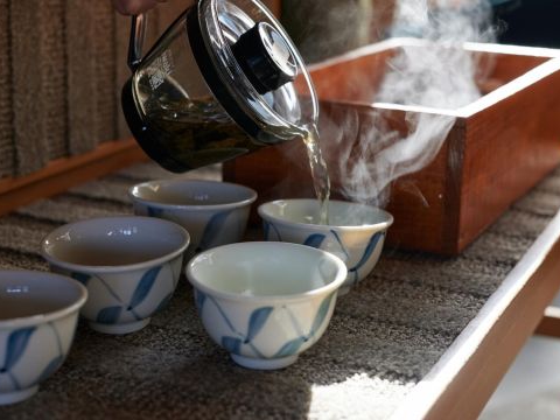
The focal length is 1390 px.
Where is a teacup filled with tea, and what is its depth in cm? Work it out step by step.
Location: (119, 266)
Edges: (42, 251), (179, 279)
Apparent size = √((179 − 42)² + (279 − 251)²) = 140 px
Actual size ≈ 8.4 cm
Depth = focal length × actual size ÷ apparent size = 1390 × 8.4 ÷ 140 = 83.4 cm
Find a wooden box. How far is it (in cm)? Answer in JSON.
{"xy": [466, 154], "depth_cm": 99.0}
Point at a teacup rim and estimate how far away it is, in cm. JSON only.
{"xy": [6, 321], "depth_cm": 71.6}
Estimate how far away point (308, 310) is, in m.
0.78
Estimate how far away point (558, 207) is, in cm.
113.8
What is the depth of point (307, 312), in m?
0.78
